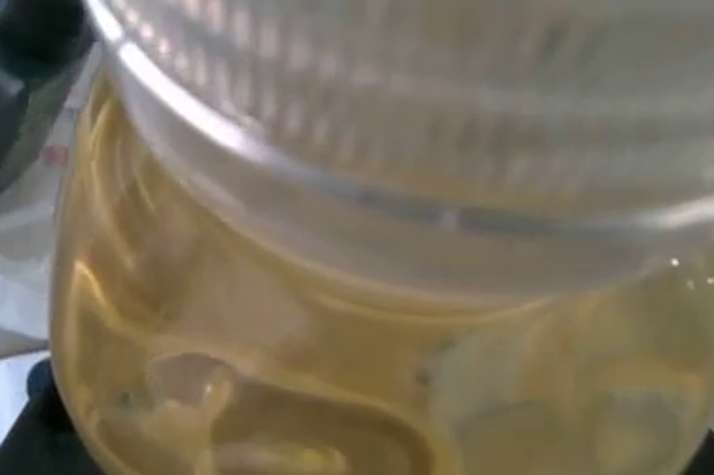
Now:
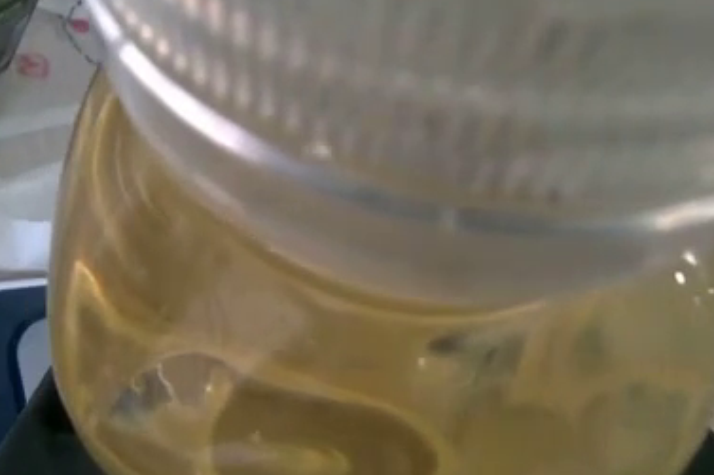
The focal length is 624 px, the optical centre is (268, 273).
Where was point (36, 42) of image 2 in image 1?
[59, 135]
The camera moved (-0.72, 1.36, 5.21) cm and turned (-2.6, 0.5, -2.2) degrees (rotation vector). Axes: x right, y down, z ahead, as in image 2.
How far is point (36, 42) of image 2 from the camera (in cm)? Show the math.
In image 1: (59, 135)
Lens distortion: small
Without the rotation = (59, 135) rotated by (2.6, -0.5, 2.2) degrees = (57, 96)
Parallax in y = 96 − 42 = 54 px
Pixels from centre = 96 − 273 = -177 px
Depth = (focal length × move down − pixels from centre × move ahead) ÷ parallax = (624 × 1.36 − (-177) × 5.21) ÷ 54 = (848.64 − (-922.17)) ÷ 54 = 1770.81 ÷ 54 = 32.8 cm
